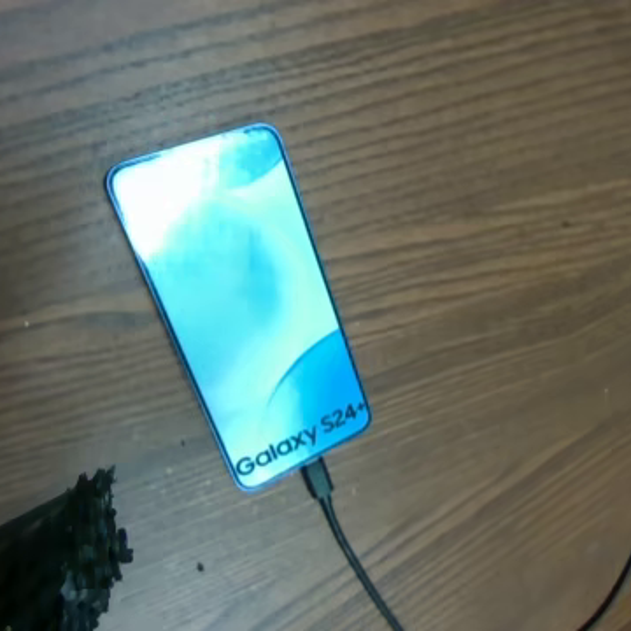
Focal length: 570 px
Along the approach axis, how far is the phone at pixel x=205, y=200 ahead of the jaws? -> 6.6 inches
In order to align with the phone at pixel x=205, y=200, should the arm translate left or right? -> left
